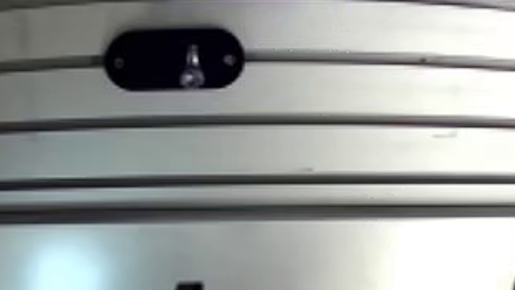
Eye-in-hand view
real length of the black holder? Tell me briefly.
105 mm end to end.

At what distance from the camera does the black holder appear? Tell me briefly.
Around 456 mm.

The small bolt and the desk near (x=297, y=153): which of them is farther from the lens? Answer in a sentence.
My answer is the desk.

